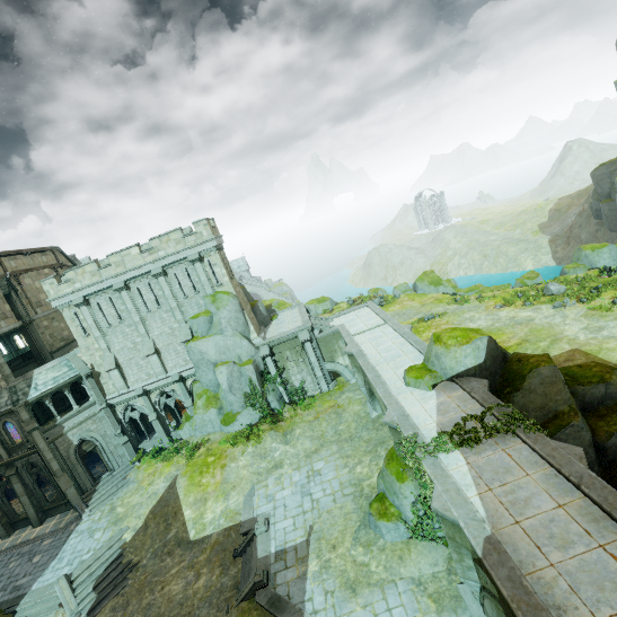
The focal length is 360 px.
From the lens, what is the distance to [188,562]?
68.5ft

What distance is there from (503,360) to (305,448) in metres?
13.9

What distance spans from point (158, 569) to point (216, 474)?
578cm

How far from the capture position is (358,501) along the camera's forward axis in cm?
1945

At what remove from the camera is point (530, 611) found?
8372 millimetres

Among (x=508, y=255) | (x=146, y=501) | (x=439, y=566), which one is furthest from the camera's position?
(x=508, y=255)

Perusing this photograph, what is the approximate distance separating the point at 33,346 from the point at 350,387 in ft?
88.4

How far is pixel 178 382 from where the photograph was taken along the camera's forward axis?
30.1 metres

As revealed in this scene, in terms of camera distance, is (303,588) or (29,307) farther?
(29,307)

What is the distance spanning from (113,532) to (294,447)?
13.0 meters

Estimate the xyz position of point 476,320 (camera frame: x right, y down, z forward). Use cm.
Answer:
(1554, 111, 3387)

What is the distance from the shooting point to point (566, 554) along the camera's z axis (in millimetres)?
9386

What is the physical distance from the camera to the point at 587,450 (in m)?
15.7

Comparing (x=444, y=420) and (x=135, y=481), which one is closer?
(x=444, y=420)

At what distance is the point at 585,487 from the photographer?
415 inches

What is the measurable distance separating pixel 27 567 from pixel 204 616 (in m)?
15.0

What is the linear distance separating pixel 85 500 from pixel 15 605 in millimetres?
7262

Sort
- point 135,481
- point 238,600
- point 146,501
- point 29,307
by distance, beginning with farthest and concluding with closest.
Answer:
1. point 29,307
2. point 135,481
3. point 146,501
4. point 238,600

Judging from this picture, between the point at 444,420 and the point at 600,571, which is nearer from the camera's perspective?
the point at 600,571

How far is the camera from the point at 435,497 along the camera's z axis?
11945mm

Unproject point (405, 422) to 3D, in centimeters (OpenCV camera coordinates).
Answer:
(420, 494, 1597)

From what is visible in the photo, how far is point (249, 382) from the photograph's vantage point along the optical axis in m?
28.4

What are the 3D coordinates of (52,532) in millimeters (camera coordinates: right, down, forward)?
(-18502, 16159, 26199)
